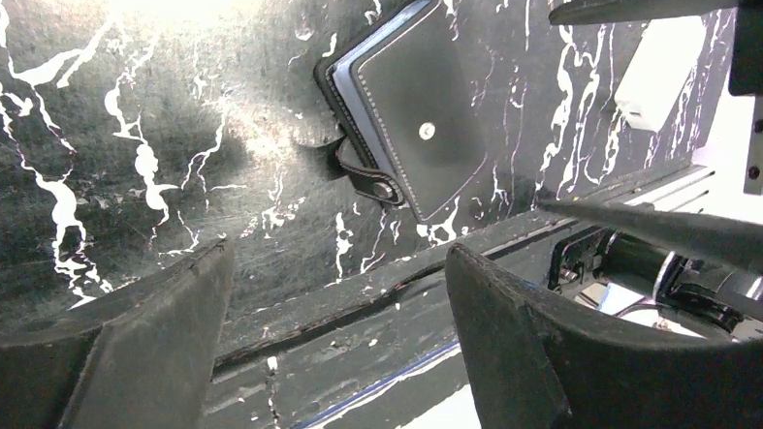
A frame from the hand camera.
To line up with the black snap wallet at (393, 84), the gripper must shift right.
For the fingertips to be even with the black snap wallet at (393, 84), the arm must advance 88mm.
